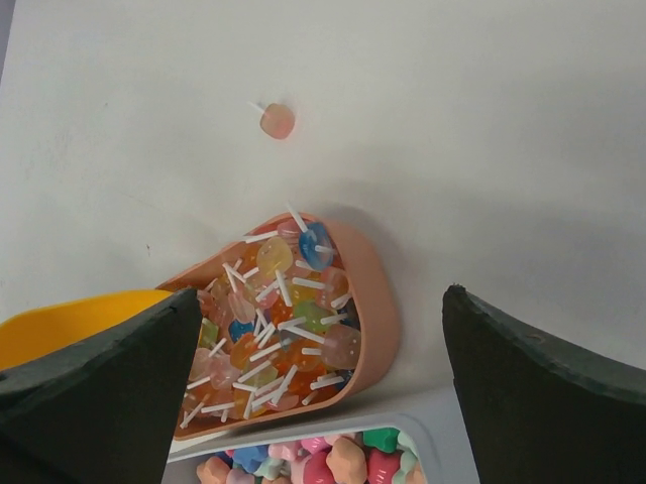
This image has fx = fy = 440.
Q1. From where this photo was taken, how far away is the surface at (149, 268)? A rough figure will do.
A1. 38 centimeters

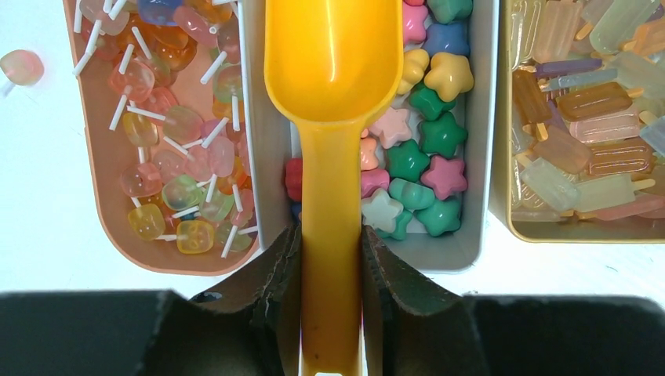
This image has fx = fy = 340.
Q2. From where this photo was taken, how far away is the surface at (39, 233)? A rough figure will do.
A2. 26 centimeters

